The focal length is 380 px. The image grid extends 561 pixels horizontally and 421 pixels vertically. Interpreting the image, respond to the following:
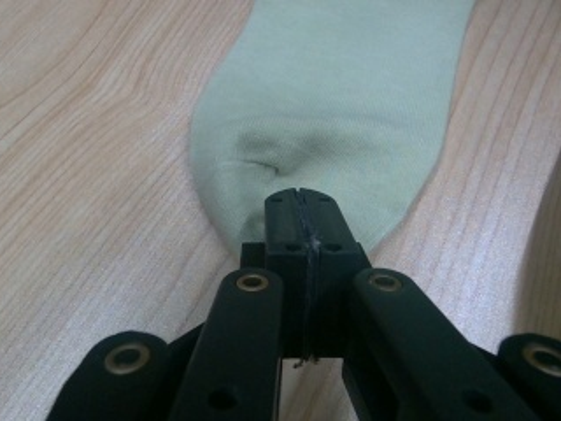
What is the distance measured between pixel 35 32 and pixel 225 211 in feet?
0.384

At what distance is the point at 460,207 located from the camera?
118 millimetres

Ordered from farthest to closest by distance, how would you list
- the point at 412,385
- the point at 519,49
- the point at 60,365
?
the point at 519,49, the point at 60,365, the point at 412,385

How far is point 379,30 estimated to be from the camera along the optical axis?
0.469ft

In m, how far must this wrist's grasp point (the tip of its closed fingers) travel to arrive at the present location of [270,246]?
0.038

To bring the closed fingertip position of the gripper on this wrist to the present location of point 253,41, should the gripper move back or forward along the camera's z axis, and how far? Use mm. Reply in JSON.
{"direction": "forward", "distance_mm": 28}

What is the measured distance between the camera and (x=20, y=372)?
0.327 ft

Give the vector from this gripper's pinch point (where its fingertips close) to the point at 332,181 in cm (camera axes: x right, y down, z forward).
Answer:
(1.0, -1.6, -0.8)

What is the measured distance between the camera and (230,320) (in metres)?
0.060

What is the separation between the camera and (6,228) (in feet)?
0.377

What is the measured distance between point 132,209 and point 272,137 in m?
0.050

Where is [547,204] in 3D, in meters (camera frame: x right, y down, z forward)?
(0.081, -0.002, 0.119)

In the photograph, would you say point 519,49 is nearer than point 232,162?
No

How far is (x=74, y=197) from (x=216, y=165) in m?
0.051

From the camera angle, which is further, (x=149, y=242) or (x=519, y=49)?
(x=519, y=49)

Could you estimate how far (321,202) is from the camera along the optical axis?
9.4 cm

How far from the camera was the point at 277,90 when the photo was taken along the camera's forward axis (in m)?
0.120

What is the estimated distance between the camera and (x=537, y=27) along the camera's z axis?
0.145 m

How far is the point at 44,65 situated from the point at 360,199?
12.8 cm

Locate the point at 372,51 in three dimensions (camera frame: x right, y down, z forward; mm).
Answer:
(33, -57, 139)

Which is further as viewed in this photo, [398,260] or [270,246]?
[398,260]

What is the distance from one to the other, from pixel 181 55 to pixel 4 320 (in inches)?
4.15

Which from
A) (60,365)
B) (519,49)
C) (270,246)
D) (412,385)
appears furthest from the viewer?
(519,49)

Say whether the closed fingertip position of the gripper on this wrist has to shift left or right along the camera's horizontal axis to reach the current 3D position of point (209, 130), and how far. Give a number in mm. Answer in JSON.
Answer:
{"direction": "left", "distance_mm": 26}

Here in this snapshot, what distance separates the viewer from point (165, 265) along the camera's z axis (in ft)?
0.363

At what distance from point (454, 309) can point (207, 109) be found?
9.7 cm

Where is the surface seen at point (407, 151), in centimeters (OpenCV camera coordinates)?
(3.6, -1.7, 11.0)
